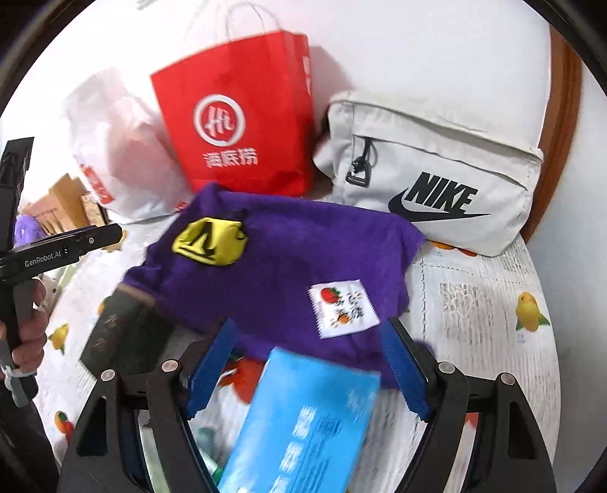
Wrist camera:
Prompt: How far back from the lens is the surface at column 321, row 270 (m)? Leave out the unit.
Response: 0.282

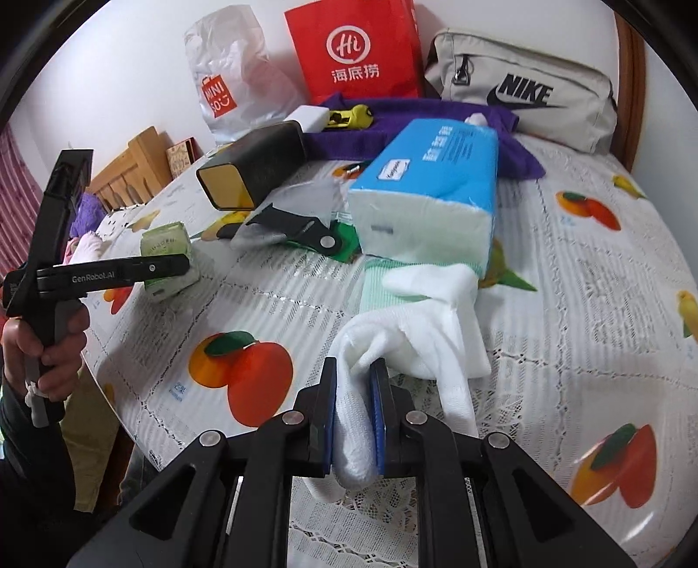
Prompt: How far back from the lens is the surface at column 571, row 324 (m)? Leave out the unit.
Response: 0.127

